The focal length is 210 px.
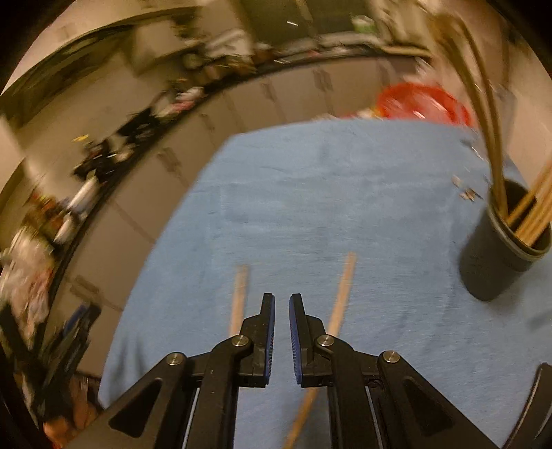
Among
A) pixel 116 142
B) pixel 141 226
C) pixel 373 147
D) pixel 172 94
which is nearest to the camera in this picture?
pixel 373 147

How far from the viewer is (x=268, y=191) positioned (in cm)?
33.5

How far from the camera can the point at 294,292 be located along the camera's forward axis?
22.5cm

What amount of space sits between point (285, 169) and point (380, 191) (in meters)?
0.169

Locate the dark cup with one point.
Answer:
[500, 255]

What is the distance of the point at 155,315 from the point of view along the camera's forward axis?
26.4 cm

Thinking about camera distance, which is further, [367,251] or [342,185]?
[342,185]

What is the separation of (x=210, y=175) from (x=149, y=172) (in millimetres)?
696

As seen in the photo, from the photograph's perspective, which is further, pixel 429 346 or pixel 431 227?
pixel 431 227

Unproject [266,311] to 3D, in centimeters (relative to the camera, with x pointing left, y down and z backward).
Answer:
(0.6, 3.4, -10.3)

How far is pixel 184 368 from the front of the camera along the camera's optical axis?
6.2 centimetres

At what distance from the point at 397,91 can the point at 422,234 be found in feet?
2.324

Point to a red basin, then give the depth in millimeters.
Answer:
(424, 104), 430 millimeters

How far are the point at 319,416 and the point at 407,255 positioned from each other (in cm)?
18.8

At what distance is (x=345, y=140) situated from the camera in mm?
360

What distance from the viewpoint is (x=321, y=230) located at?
0.260m

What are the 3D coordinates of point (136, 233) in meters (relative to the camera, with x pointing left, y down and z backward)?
(0.687, -0.052, -0.854)

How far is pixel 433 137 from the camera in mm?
295

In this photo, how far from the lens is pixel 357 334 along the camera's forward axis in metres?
0.178
